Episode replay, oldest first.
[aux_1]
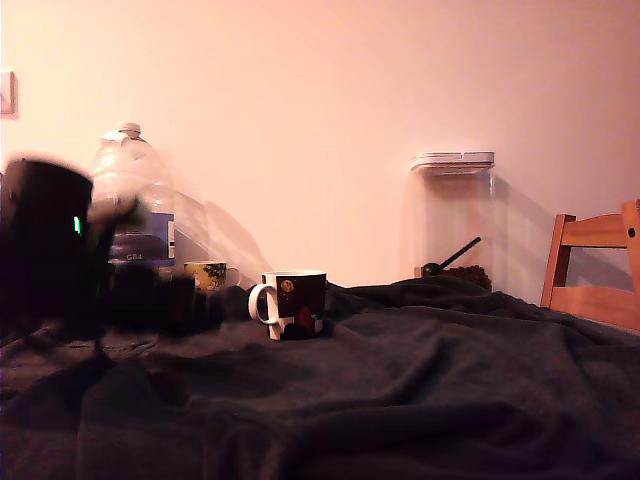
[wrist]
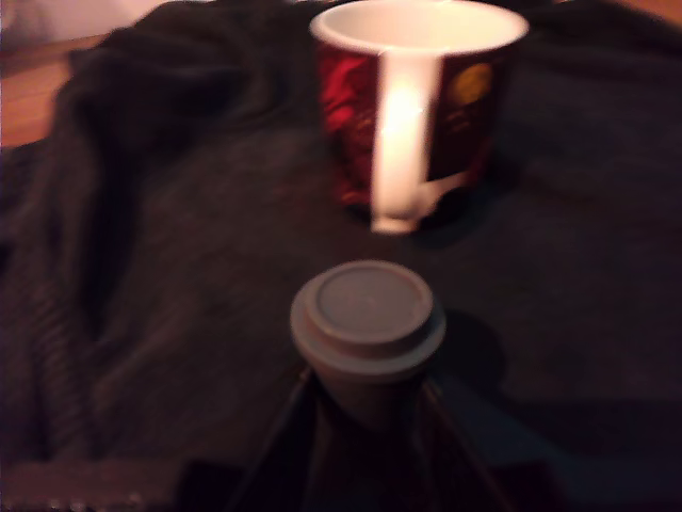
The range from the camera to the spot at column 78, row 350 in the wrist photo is 17.0 centimeters.
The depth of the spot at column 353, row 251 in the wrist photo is 21.2 centimeters.
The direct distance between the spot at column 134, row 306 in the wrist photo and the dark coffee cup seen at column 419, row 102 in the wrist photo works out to 13.2 centimeters.
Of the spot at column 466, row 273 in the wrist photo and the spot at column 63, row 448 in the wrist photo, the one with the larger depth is the spot at column 466, row 273 in the wrist photo.
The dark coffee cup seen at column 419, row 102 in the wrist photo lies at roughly 17.1 centimeters from the camera.
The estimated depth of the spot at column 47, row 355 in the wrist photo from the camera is 16.7 centimeters.
